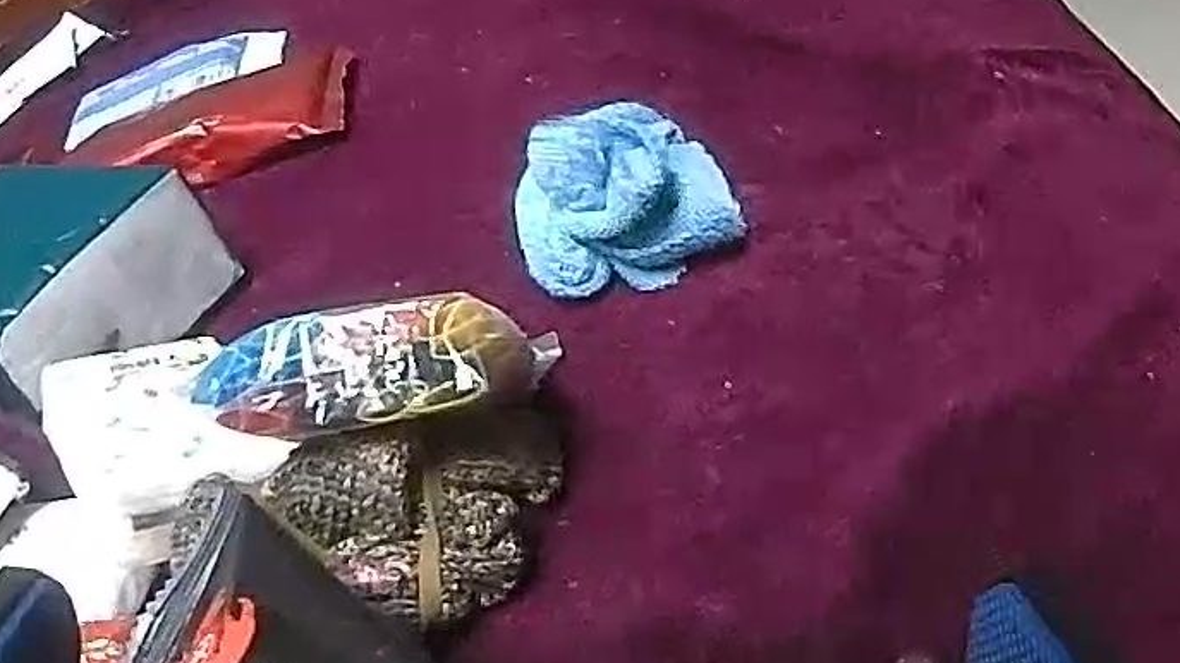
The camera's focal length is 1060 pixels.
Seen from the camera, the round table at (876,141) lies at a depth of 28.8 centimetres.
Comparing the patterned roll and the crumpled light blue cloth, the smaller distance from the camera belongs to the patterned roll.
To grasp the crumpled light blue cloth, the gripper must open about 5.7 centimetres.
